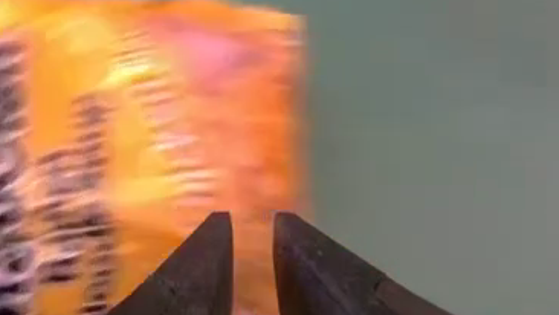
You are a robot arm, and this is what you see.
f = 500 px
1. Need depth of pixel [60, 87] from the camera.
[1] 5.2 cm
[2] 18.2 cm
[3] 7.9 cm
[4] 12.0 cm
[4]
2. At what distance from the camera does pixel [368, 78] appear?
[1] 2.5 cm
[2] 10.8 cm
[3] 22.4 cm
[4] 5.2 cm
[3]
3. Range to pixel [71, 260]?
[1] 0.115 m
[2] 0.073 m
[1]
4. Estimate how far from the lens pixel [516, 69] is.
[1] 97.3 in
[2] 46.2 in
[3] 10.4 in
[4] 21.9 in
[3]
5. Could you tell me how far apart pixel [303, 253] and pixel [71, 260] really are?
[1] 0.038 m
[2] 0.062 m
[2]
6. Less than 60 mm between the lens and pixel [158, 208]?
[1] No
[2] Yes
[1]
